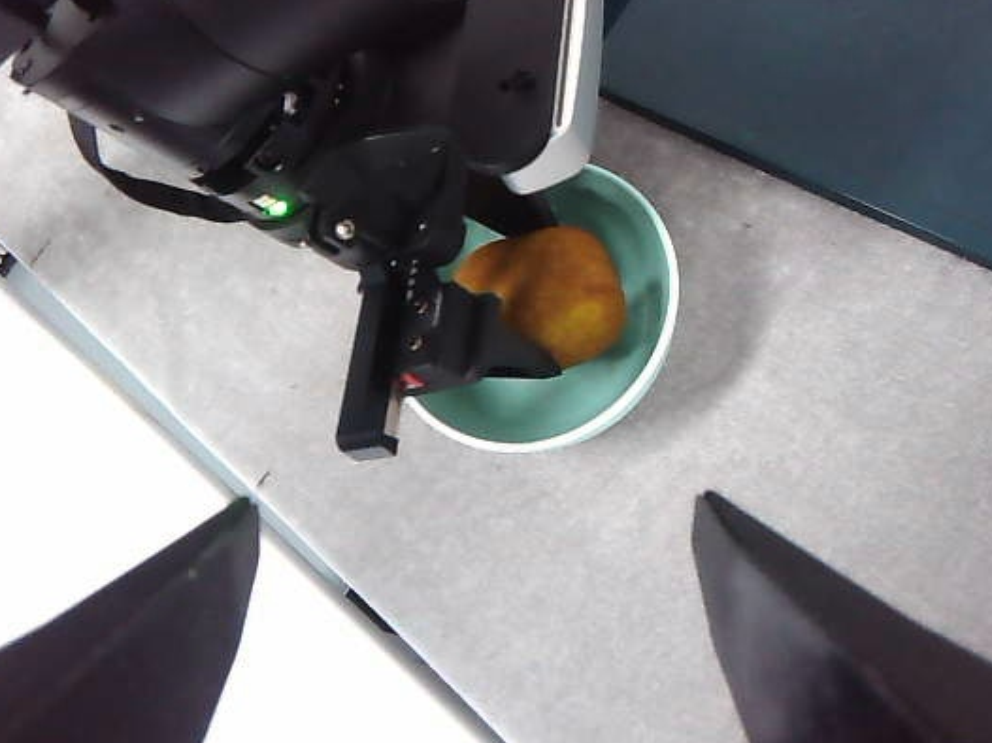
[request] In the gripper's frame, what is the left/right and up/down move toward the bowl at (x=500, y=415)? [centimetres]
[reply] Right: 1 centimetre, down: 9 centimetres.
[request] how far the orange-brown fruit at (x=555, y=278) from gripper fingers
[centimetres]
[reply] 19 centimetres.
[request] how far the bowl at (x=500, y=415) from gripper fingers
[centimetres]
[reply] 22 centimetres.
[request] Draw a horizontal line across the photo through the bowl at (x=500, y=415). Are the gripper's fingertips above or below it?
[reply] In the photo, the gripper's fingertips are below the bowl at (x=500, y=415).
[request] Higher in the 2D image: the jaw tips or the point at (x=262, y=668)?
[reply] The jaw tips are higher in the 2D image.
